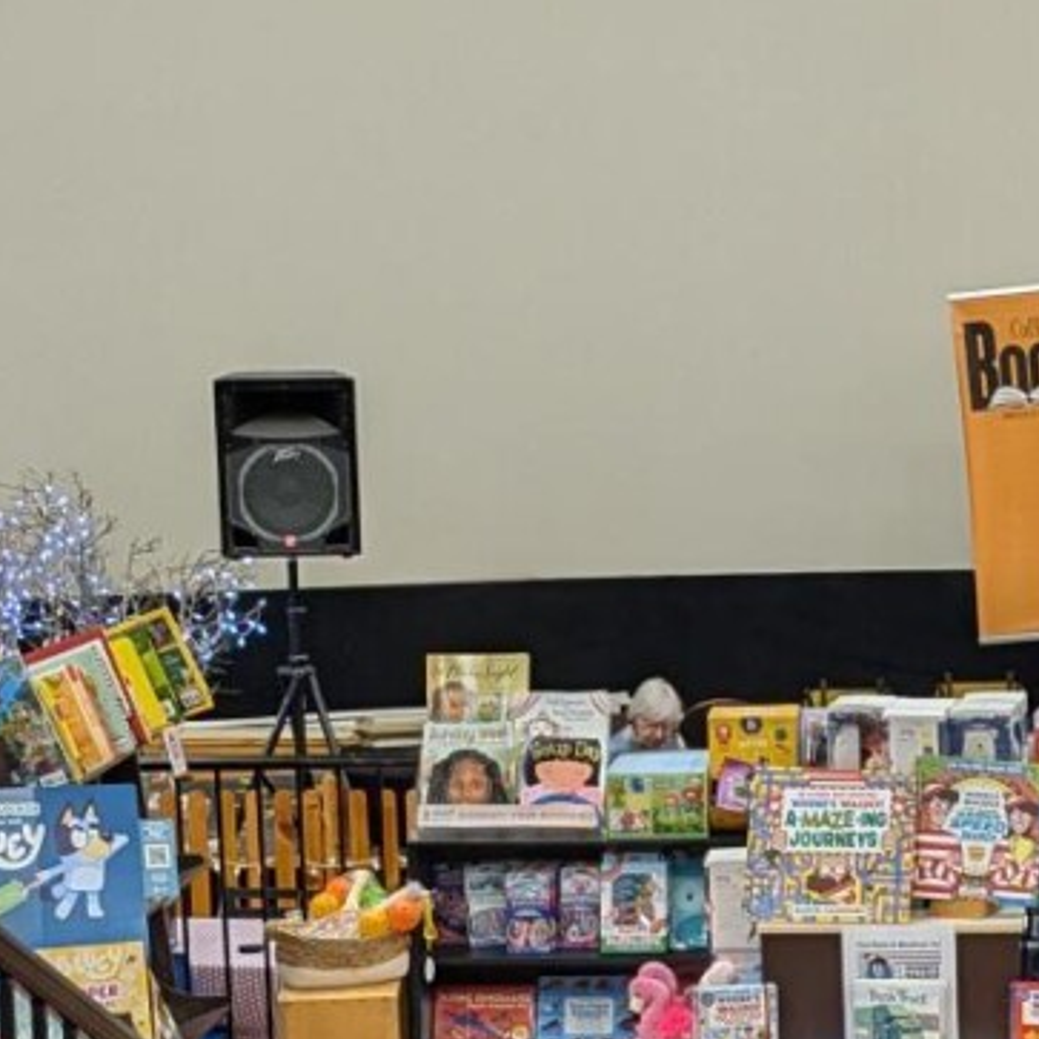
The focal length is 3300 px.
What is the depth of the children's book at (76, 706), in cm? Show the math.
Opposite edges: (58, 644), (113, 768)
True span: about 26.2 cm
Apparent span = sqrt((113 - 58)^2 + (768 - 644)^2) = 136 px
Depth = focal length * true span / apparent span = 3300 * 26.2 / 136 = 635.7 cm
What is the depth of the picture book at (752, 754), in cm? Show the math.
Opposite edges: (736, 702), (736, 830)
True span: about 32.3 cm
Apparent span = 830 - 702 = 128 px
Depth = focal length * true span / apparent span = 3300 * 32.3 / 128 = 832.7 cm
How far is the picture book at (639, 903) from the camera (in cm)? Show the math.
Opposite edges: (634, 852), (634, 954)
True span: about 25.6 cm
Apparent span = 954 - 852 = 102 px
Depth = focal length * true span / apparent span = 3300 * 25.6 / 102 = 828.2 cm
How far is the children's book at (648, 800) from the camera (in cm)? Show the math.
Opposite edges: (603, 794), (708, 794)
True span: about 26.2 cm
Apparent span = 708 - 603 = 105 px
Depth = focal length * true span / apparent span = 3300 * 26.2 / 105 = 823.4 cm
